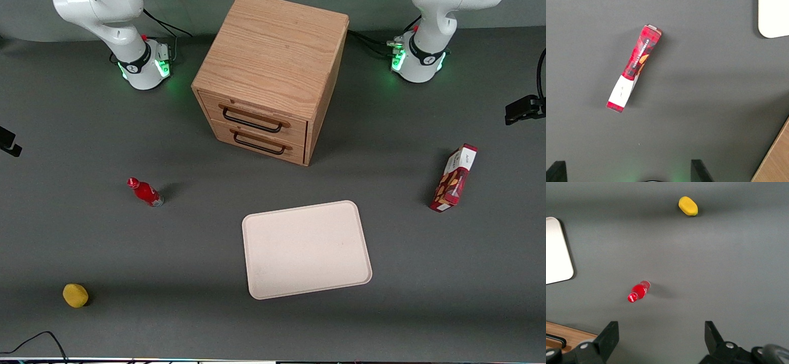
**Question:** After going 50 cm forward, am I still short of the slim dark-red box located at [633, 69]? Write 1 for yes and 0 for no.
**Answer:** 0

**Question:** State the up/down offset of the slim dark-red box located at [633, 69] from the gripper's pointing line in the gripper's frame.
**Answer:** Up by 5.1 cm

